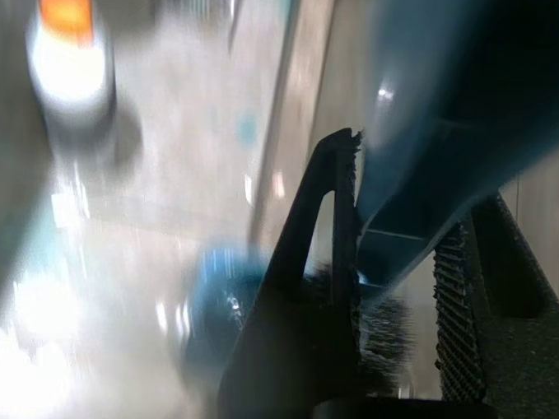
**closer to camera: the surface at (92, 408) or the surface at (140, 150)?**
the surface at (92, 408)

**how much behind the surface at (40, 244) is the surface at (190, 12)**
around 10.8 centimeters

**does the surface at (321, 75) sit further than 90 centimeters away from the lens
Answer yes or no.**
no

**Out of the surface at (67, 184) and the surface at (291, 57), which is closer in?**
the surface at (67, 184)

